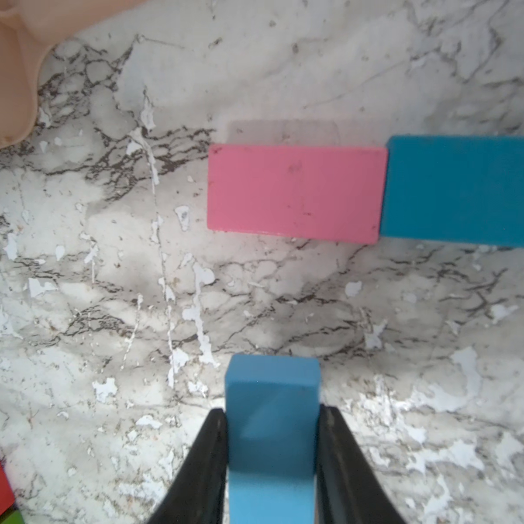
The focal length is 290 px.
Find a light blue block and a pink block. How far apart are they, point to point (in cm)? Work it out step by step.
Light blue block: pixel (271, 385), depth ≈ 8.8 cm
Pink block: pixel (294, 192), depth ≈ 9.9 cm
Gap across the image ≈ 5.7 cm
Depth gap = 9.9 − 8.8 = 1.1 cm
Straight-line distance = √(gap across the image² + depth gap²) = √(5.7² + 1.1²) = 5.8 cm
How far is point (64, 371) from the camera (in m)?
0.155
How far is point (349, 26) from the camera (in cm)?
10.1
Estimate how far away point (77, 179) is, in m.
0.136
